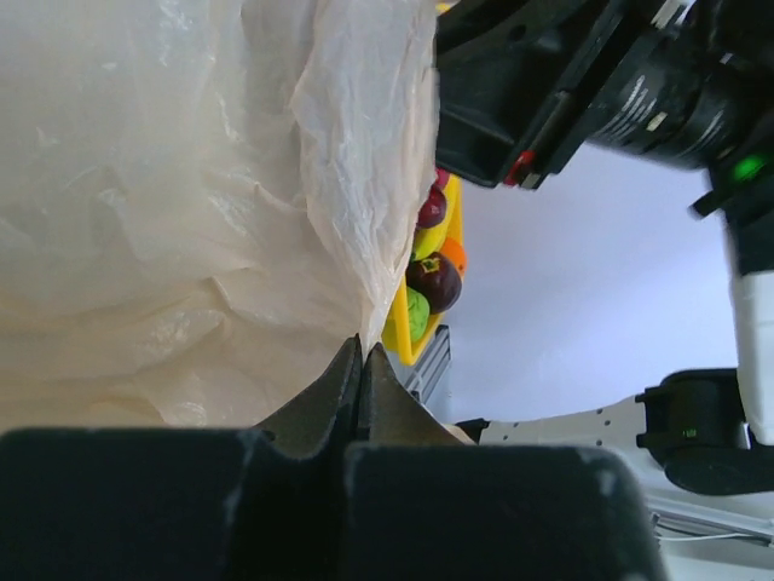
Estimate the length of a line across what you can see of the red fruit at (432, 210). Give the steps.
Actual size: about 4.2 cm
Edges: (424, 228), (442, 193)
Size in pixels = sqrt((442 - 424)^2 + (228 - 193)^2) = 39 px
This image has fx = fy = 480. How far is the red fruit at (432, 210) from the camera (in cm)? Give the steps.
Depth = focal length * actual size / size in pixels = 480 * 4.2 / 39 = 51.7 cm
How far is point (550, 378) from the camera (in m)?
0.845
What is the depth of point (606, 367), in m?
0.797
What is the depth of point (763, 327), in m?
0.301
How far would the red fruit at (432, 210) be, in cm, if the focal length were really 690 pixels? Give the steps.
Depth = focal length * actual size / size in pixels = 690 * 4.2 / 39 = 74.3 cm
